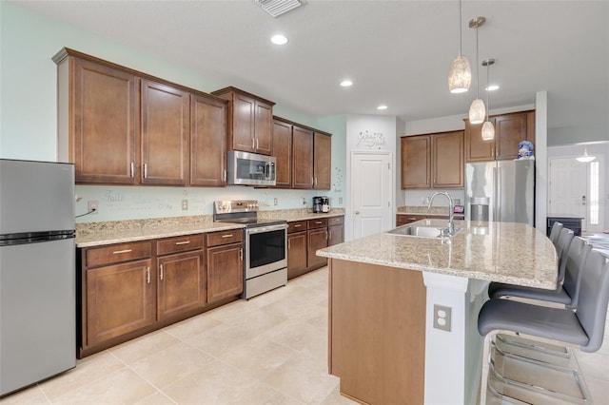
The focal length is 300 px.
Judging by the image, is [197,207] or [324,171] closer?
[197,207]

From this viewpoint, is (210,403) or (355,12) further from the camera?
(355,12)

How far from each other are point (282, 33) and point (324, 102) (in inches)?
82.1

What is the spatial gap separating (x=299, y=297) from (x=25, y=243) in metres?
2.59

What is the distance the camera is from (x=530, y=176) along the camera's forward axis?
161 inches

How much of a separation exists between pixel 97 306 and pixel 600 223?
1181 centimetres

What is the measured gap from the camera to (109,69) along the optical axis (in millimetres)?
2514

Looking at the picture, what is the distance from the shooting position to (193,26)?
8.27 feet

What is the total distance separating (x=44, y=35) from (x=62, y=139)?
34.0 inches

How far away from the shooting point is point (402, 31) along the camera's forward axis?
260cm

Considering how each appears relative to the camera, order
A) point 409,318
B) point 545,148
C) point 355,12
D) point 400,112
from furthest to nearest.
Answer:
1. point 400,112
2. point 545,148
3. point 355,12
4. point 409,318

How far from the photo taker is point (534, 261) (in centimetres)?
143

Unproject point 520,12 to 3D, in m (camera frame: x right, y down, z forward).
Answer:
(1.69, -1.48, 2.31)

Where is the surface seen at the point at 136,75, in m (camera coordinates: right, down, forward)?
(-1.53, -1.16, 2.69)

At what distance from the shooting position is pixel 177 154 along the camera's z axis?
119 inches

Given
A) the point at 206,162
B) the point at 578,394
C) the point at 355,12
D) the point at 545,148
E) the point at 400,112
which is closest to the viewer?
the point at 578,394

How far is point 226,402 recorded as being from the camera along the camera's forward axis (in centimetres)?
177

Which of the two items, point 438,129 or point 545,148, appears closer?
point 545,148

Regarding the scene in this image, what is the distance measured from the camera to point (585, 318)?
4.91ft

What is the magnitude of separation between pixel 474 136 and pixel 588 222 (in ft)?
22.4

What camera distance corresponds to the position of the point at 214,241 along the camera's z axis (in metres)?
3.10

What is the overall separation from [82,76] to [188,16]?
974mm

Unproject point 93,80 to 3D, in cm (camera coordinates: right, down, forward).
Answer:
(-173, -100, 242)
